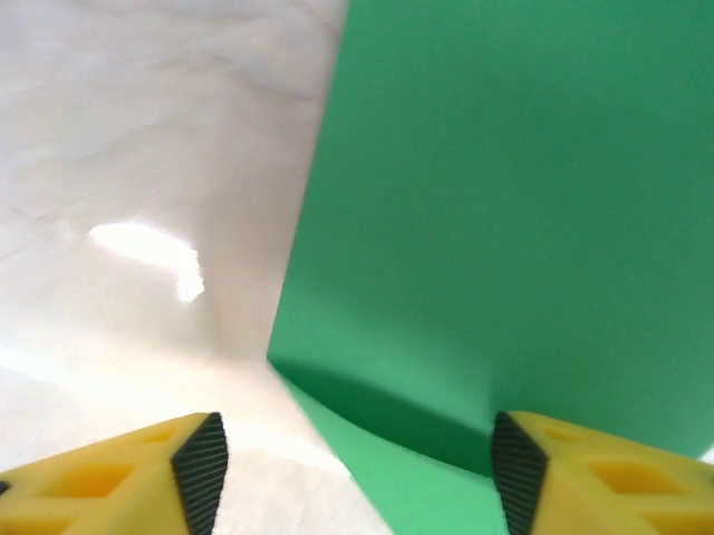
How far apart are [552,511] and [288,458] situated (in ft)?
0.254

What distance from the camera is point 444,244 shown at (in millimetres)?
96

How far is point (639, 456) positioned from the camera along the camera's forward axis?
0.068m

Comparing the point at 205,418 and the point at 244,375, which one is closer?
the point at 205,418

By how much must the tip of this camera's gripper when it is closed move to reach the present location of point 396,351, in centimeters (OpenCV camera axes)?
(0.9, -1.5, 1.4)

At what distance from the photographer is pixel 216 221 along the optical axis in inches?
3.75

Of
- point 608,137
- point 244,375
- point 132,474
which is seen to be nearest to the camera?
point 132,474

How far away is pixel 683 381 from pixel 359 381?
0.265ft

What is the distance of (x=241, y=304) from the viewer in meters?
0.104

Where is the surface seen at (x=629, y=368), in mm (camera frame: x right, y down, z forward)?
(68, 24, 106)

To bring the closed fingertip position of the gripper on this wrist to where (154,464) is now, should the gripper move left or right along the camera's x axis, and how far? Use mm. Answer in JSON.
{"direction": "left", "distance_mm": 32}

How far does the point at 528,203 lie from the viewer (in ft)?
0.302

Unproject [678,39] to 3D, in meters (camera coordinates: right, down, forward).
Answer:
(0.060, -0.042, 0.080)

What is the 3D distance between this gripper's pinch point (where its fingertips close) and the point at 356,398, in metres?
0.019

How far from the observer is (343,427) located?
0.116 m

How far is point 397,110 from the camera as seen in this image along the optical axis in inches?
3.36

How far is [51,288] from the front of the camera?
0.102 meters

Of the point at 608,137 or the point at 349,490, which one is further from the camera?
the point at 349,490

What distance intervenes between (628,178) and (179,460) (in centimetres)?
10.1

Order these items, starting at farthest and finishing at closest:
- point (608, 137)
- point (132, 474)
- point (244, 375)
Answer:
point (244, 375), point (608, 137), point (132, 474)

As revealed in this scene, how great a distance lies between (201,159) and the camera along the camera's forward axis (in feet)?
0.295

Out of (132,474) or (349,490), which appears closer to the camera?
(132,474)

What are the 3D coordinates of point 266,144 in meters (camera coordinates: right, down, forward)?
(-0.017, -0.025, 0.089)

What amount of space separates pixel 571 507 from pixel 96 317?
10.5 centimetres

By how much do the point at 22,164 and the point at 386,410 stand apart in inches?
3.92

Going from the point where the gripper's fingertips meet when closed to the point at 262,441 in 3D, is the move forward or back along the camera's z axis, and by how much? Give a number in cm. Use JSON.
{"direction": "forward", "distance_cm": 2.9}
